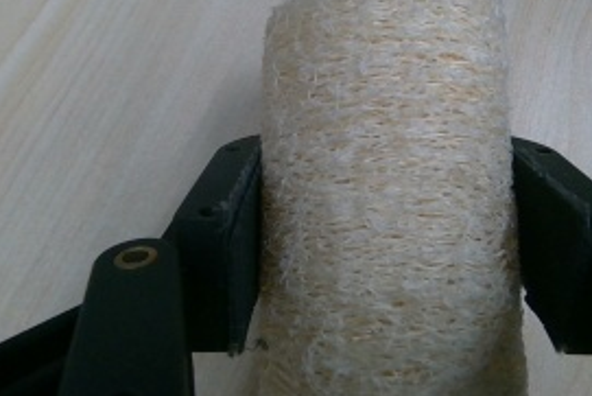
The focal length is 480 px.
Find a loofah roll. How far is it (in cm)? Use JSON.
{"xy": [389, 318], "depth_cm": 6.1}
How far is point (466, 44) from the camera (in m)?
0.070
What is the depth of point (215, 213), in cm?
6.7
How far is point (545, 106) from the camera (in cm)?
13.5
